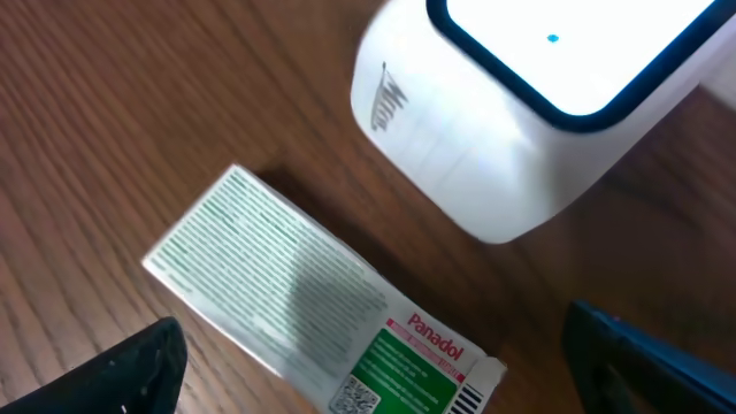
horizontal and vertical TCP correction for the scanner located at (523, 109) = right by 4.5 cm / up by 5.2 cm
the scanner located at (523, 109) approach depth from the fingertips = 3.6 cm
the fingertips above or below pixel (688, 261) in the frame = below
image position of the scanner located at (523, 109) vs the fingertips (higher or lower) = higher
